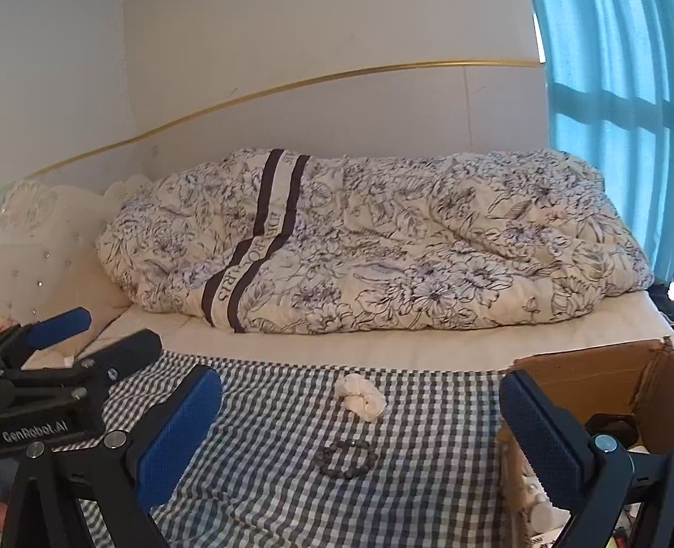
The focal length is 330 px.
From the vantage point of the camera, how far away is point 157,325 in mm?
878

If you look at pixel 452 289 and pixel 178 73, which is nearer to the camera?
pixel 452 289

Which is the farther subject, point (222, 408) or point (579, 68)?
point (579, 68)

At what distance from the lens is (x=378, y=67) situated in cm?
113.7

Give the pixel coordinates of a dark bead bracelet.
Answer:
(349,459)

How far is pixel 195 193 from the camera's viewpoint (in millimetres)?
1060

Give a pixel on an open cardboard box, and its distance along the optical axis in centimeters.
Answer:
[596, 375], 30.3 centimeters

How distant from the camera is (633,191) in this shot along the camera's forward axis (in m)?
1.036

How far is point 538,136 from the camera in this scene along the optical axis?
1.068m

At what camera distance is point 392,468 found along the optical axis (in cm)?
39.5

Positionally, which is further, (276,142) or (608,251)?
(276,142)

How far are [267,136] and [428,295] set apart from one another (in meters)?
1.110

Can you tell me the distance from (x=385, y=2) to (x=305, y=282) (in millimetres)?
1136

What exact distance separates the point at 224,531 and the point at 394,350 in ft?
1.443

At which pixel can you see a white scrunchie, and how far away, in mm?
(361, 398), 500 mm

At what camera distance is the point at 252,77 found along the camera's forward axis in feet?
4.241

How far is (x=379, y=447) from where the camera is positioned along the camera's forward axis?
0.433 m

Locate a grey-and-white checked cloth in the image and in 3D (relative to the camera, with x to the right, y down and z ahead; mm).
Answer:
[265, 505], at (-103, 310, 366)

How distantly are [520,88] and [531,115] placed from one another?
0.382 ft

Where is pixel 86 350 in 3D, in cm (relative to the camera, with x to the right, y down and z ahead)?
(-77.0, 22.9, 79.5)

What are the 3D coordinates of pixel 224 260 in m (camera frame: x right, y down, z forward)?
(-0.323, -0.038, 0.926)
